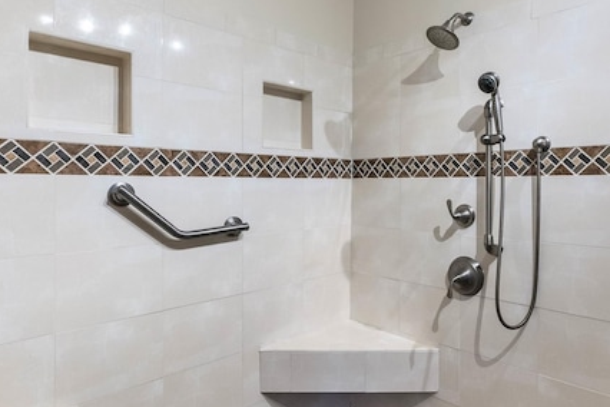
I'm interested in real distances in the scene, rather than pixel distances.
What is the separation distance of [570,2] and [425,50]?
2.02ft

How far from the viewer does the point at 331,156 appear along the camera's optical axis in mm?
2147

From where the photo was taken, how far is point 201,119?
5.59 ft

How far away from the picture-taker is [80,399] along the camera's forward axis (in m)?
1.51

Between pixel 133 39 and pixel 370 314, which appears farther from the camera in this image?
pixel 370 314

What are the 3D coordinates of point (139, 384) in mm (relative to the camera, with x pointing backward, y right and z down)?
(-1624, -567, 630)

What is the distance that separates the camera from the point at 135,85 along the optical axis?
155cm

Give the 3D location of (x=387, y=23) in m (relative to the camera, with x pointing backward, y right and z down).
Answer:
(-2.03, 0.41, -0.89)

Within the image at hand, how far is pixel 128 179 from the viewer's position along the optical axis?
1.56 metres

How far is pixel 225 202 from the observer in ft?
5.87

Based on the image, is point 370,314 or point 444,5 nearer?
point 444,5

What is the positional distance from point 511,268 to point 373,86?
109 cm

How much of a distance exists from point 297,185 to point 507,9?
1.17m

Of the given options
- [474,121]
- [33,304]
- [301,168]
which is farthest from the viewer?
[301,168]

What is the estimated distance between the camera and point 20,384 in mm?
1405

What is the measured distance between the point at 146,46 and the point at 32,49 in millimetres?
331

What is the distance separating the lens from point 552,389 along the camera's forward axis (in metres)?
1.51

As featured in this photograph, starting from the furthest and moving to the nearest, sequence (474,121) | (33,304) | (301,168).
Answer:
(301,168), (474,121), (33,304)

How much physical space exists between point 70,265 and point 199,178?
0.51 metres

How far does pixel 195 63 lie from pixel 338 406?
1780 mm

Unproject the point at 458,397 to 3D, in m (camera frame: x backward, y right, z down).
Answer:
(-1.80, 0.66, 0.82)

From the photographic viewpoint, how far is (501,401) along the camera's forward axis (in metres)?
1.65

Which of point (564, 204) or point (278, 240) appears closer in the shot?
point (564, 204)
